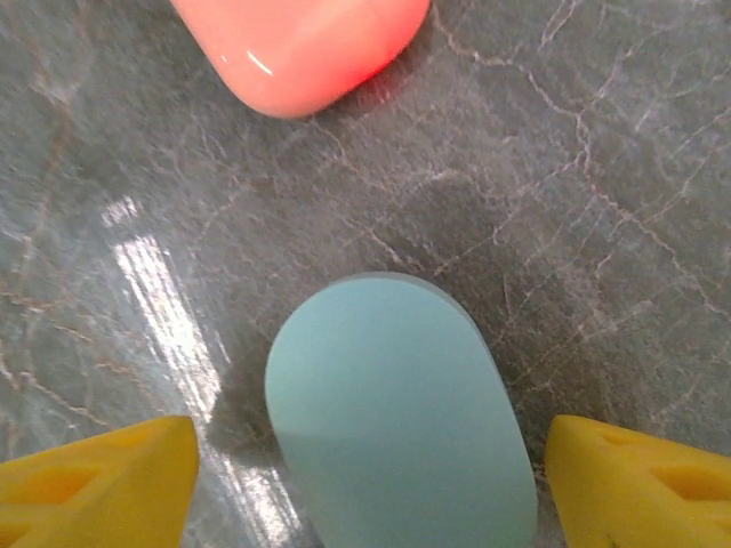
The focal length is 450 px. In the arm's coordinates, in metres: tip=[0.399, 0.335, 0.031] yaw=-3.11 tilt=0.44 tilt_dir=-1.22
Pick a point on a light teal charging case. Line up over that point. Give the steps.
Light teal charging case: at (400, 411)
Where the gripper would land: (371, 438)
Gap right in the image ≈ 0.007 m
Gap up in the image ≈ 0.012 m
Image right, in the arm's axes = (cos(yaw), sin(yaw)) = (cos(-3.11), sin(-3.11)) = (-1.000, -0.032)
Image up, in the arm's axes = (-sin(yaw), cos(yaw)) = (0.032, -1.000)
Move = gap right × image right + gap up × image up = 0.007 × (-1.000, -0.032) + 0.012 × (0.032, -1.000) = (-0.007, -0.012) m
Target = tip + move = (0.399, 0.335) + (-0.007, -0.012) = (0.392, 0.323) m
Distance to move = √((-0.007)² + (-0.012)²) = 0.014 m
Lined up already (within 0.02 m)? 0.014 < 0.02, so yes
